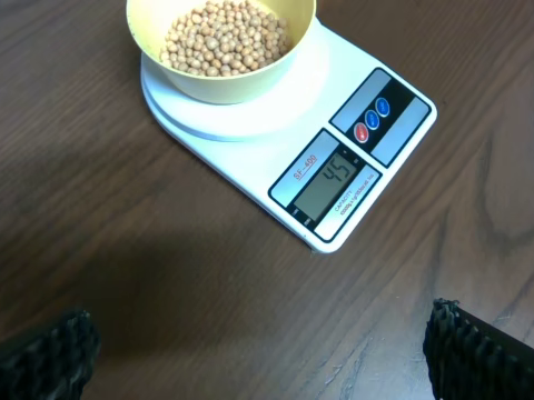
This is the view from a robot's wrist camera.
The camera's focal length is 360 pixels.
[request] From this photo, how wide is the display at pixel column 336, row 172 in centimetres? Answer in a sentence.
[reply] In reality, the display at pixel column 336, row 172 is 2 centimeters wide.
[request] How far off is the scale at pixel column 312, row 145 from whoever took this picture in centimetres? Answer in a sentence.
[reply] In this image, the depth of the scale at pixel column 312, row 145 is roughly 26 centimeters.
[request] Report the depth value at the display at pixel column 336, row 172. [centimetres] Answer in a sentence.
[reply] In this image, the depth of the display at pixel column 336, row 172 is roughly 26 centimeters.
